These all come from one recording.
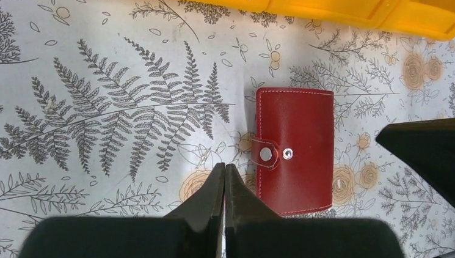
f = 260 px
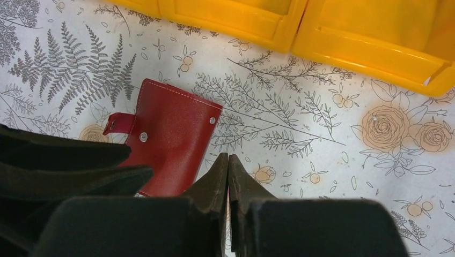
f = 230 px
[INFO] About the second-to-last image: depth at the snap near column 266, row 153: 20 cm
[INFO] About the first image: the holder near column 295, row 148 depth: 21 cm
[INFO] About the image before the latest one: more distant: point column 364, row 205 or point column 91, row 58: Point column 364, row 205
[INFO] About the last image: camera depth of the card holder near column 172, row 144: 21 cm
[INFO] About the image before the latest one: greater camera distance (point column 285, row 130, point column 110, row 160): Point column 285, row 130
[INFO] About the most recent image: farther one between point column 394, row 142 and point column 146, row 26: Point column 146, row 26
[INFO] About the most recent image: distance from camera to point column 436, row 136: 20 cm
